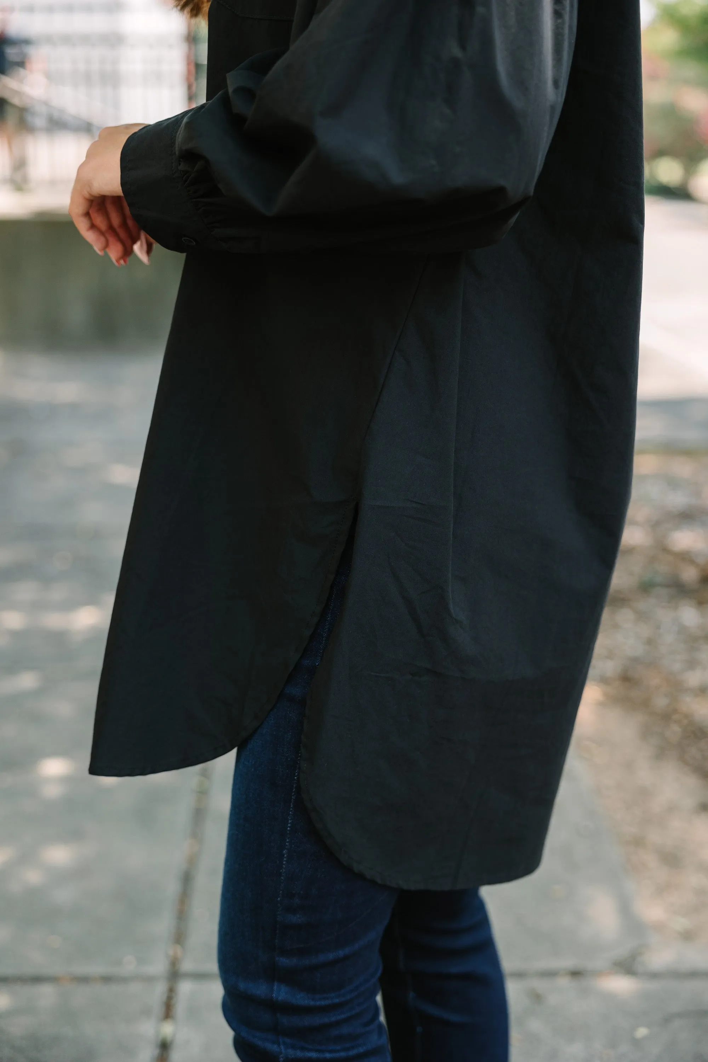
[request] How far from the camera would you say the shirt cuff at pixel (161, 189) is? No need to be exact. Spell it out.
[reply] One hundred thirty-six centimetres.
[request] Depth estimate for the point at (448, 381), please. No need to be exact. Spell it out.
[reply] One hundred thirty-six centimetres.
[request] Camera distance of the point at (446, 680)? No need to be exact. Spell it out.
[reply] One hundred forty-one centimetres.
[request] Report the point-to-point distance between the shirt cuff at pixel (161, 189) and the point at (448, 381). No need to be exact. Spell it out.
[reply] Twenty-eight centimetres.
